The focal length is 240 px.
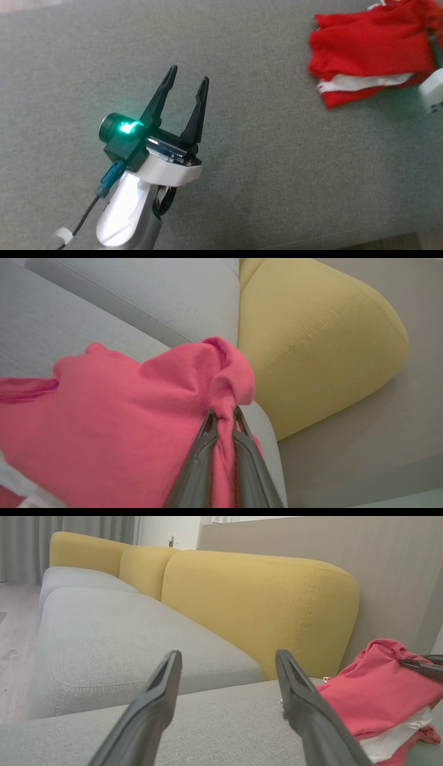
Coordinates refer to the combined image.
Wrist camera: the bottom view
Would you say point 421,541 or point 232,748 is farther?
point 421,541

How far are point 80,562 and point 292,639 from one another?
234.5cm

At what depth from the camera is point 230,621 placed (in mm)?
938

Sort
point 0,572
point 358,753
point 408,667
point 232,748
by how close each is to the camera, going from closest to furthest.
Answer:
1. point 358,753
2. point 232,748
3. point 408,667
4. point 0,572

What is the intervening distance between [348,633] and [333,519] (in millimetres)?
460

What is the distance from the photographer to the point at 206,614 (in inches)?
42.83

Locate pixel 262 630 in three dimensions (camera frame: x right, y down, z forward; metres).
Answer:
(0.138, -0.037, 0.793)

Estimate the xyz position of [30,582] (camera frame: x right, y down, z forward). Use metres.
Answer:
(-2.254, -0.686, 2.799)

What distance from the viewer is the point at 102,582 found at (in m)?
1.58

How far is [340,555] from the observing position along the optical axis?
892 mm

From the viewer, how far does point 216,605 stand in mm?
1023

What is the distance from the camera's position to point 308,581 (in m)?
0.69

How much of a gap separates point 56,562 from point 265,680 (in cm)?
239.3

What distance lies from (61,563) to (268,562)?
2.23 meters

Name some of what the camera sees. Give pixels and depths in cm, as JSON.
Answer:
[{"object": "garment", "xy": [374, 697], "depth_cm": 33.2}, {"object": "yellow backrest", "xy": [257, 608], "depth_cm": 82.1}]

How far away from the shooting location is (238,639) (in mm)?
885

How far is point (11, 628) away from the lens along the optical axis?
1458mm

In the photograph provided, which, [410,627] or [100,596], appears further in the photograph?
[100,596]
